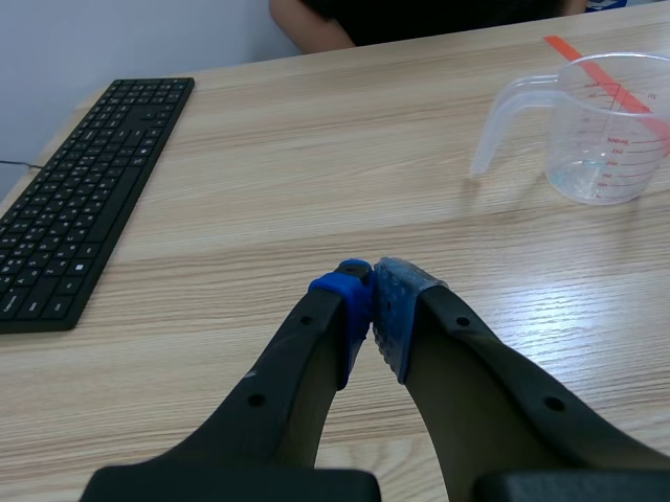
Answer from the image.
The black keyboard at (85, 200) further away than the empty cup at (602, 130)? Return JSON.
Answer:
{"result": true}
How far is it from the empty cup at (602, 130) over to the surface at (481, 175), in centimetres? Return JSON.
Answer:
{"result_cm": 10.7}
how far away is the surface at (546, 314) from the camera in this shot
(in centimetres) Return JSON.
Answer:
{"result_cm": 26.1}
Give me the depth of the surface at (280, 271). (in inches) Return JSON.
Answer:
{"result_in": 12.3}
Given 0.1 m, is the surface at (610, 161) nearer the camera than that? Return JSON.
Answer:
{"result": false}
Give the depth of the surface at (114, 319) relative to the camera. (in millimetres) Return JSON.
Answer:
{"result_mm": 298}
